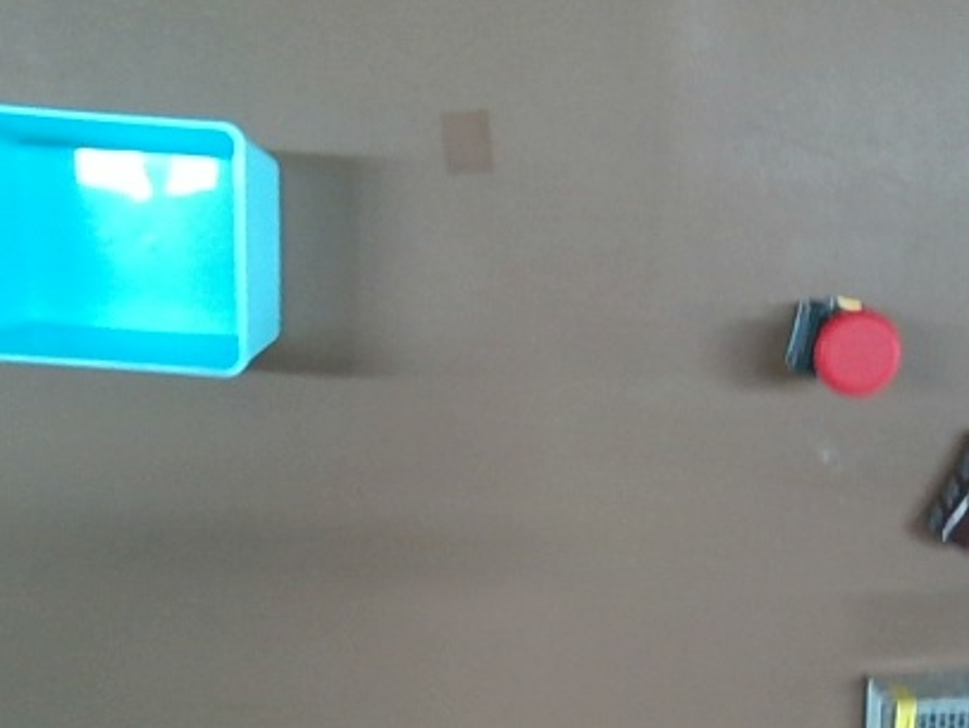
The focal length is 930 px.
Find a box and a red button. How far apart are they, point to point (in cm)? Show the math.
Box: at (75, 237), depth ≈ 46.2 cm
Red button: at (855, 347), depth ≈ 41.0 cm
Offset across the image ≈ 38.3 cm
Depth offset = 46.2 − 41.0 = 5.2 cm
Straight-line distance = √(offset across the image² + depth offset²) = √(38.3² + 5.2²) = 38.7 cm
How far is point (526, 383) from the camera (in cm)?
48.6
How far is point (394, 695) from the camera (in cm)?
52.7
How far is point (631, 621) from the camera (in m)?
0.519
